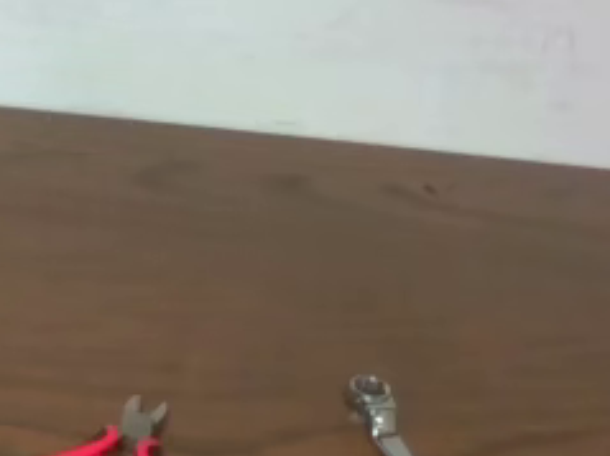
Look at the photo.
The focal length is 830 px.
What depth does the camera see pixel (473, 220) at? Answer in a sentence.
I'd estimate 0.559 meters.
How far is it from pixel (371, 72) over to pixel (233, 202)? Tell me briefly.
Just about 0.142 meters.
Which one is more in the foreground, pixel (233, 202) or pixel (437, 105)? Answer in a sentence.
Pixel (233, 202) is nearer the lens.
In this picture, how far from the camera is pixel (371, 72)? Tell me briefly.
Roughly 0.592 meters from the viewpoint.
